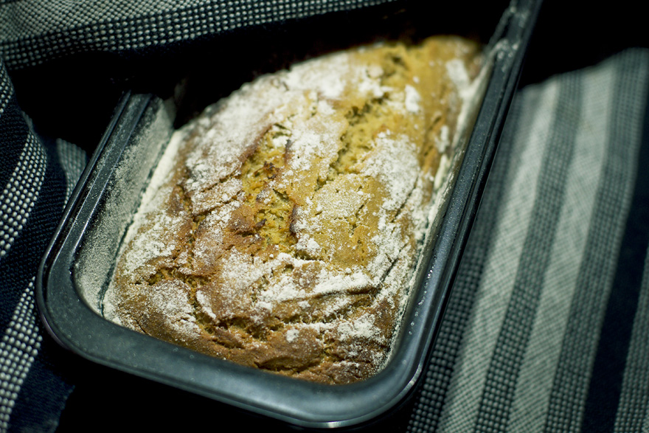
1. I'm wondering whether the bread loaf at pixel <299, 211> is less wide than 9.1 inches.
Yes
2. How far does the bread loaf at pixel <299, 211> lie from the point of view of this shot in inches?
The distance from the camera to the bread loaf at pixel <299, 211> is 8.4 inches.
